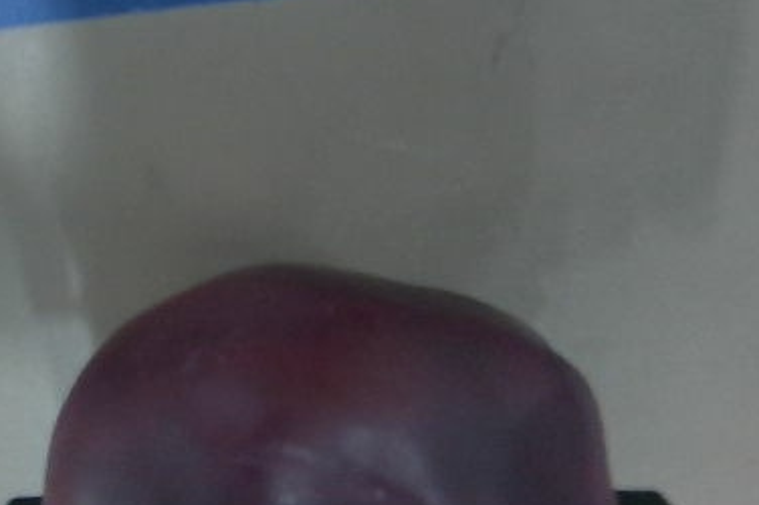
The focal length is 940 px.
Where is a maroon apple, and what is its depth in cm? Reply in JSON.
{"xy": [311, 465], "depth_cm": 12.5}
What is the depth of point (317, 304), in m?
0.138
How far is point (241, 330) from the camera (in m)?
0.135
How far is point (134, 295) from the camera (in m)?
0.172
